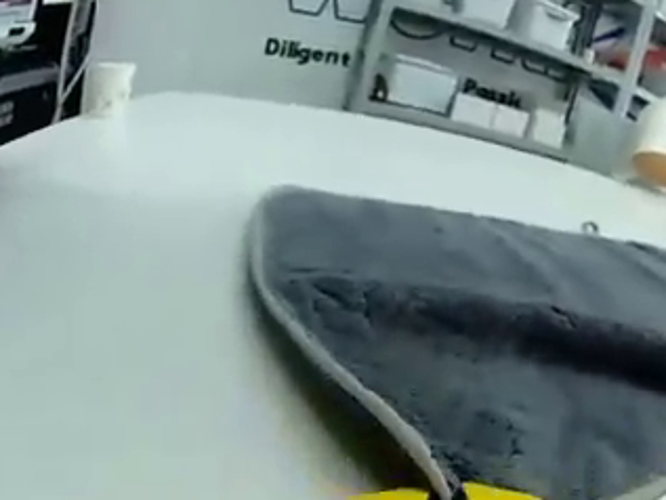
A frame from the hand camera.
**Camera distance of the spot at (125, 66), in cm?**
61 cm.

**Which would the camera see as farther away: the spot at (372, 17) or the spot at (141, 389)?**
The spot at (372, 17).

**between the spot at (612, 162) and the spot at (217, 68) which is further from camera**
The spot at (217, 68).

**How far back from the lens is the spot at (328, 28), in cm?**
255 cm.

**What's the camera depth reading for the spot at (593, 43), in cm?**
262 cm.

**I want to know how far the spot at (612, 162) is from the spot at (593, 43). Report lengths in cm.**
168 cm.

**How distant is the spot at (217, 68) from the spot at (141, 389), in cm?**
277 cm.

